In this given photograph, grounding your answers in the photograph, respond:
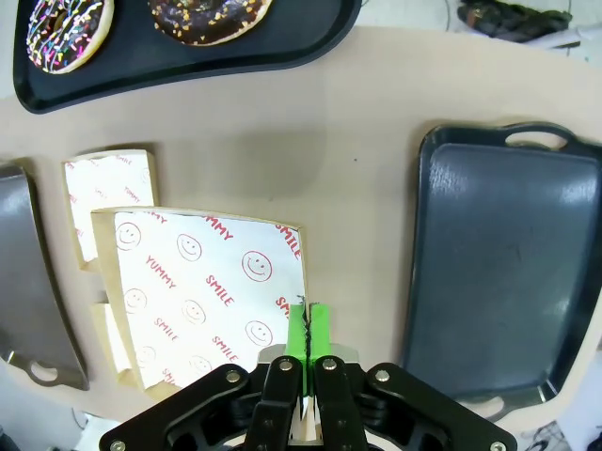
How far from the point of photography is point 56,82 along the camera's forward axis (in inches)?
12.83

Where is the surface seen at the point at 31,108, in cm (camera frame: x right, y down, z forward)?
(-36.2, -16.7, 33.1)

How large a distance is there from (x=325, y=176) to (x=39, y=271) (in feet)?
1.469

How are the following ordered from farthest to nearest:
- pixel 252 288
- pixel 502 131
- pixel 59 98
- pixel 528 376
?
pixel 528 376
pixel 59 98
pixel 502 131
pixel 252 288

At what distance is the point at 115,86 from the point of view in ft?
1.067

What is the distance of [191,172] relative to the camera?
0.352 meters

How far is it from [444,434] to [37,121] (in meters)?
0.521

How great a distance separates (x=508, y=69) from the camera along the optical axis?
11.40 inches

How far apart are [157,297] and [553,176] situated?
1.350ft

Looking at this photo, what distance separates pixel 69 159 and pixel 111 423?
2.148 ft

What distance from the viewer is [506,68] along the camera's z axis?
0.289m

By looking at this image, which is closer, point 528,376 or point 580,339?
point 580,339

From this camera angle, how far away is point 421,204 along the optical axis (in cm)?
33.1

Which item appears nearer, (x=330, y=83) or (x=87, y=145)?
(x=330, y=83)

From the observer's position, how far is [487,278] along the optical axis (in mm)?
359

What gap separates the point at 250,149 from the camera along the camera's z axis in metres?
0.341

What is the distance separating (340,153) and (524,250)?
0.813 ft

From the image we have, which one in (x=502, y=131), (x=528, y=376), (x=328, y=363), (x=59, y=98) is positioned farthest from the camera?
(x=528, y=376)

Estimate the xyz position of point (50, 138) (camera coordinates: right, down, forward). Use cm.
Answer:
(-33.1, -12.4, 35.0)

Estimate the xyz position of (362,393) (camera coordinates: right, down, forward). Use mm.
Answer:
(18, 48, 93)

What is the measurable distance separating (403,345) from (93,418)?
77.3 cm

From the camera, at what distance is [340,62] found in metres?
0.307

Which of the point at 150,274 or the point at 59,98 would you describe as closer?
the point at 150,274
